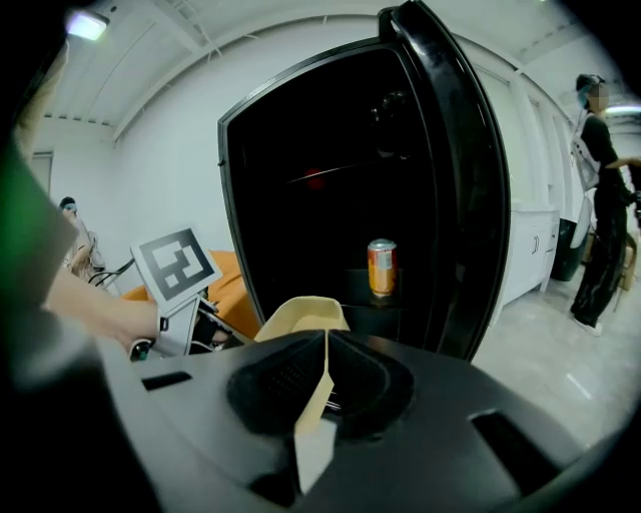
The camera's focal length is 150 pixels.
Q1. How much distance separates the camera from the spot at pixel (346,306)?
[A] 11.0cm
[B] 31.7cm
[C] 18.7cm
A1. B

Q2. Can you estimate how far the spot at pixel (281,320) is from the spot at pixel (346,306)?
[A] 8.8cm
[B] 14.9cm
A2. B

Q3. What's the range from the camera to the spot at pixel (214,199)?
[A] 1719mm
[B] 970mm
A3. B

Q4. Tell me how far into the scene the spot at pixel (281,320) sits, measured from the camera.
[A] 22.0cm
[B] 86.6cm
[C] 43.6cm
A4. A

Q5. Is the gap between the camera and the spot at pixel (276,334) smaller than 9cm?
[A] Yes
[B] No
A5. B

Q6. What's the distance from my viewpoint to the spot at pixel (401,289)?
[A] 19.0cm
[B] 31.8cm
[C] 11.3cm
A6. B

